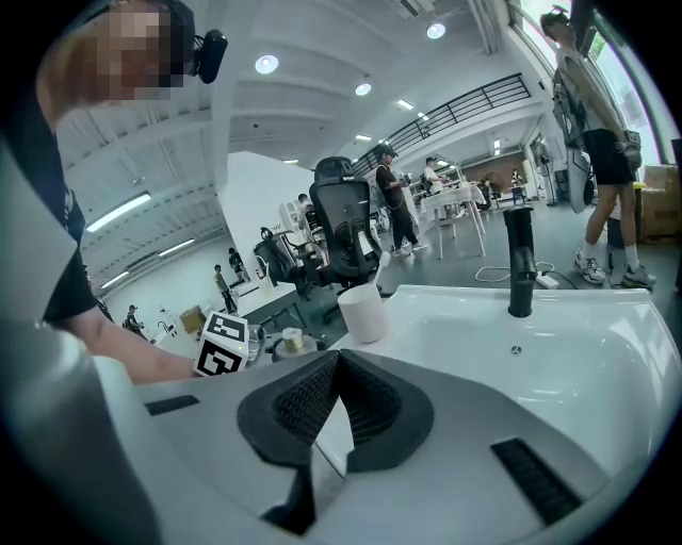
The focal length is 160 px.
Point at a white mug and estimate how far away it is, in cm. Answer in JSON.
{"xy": [360, 306], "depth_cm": 28.0}
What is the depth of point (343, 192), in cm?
97.0
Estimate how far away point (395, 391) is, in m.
0.063
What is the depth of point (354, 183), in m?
1.012
